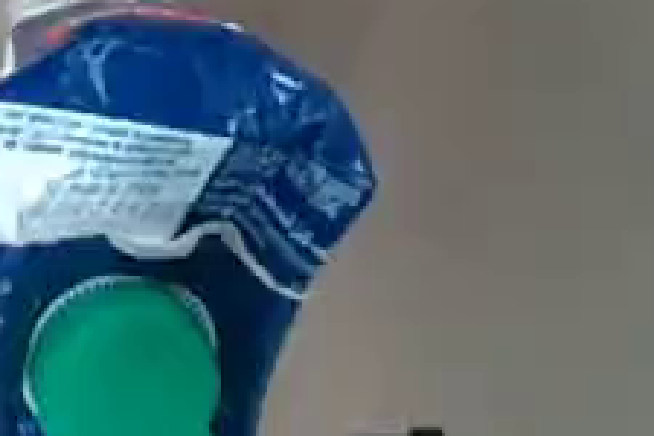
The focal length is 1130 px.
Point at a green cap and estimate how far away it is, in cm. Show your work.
Pixel: (120, 358)
Opposite edges: (24, 385), (219, 385)
Apparent span = 219 - 24 = 195 px
Physical span ≈ 3.3 cm
Depth = focal length × physical span / apparent span = 1130 × 3.3 / 195 = 19.1 cm
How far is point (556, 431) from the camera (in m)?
0.400
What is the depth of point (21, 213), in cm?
17.3
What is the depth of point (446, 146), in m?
0.381
